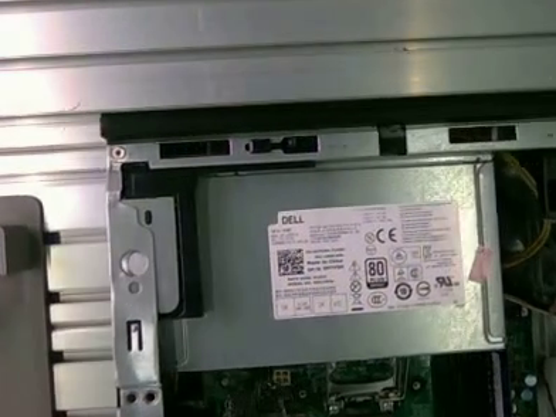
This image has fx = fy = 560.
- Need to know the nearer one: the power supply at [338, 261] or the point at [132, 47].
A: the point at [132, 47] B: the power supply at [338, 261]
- B
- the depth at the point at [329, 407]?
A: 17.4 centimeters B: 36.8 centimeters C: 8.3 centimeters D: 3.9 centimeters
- B
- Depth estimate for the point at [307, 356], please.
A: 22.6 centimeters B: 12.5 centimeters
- A
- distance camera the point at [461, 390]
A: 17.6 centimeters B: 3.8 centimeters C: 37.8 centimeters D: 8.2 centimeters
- C
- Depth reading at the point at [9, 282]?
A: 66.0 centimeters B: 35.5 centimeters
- B
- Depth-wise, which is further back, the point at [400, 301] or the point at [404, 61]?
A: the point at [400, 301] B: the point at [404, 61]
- B
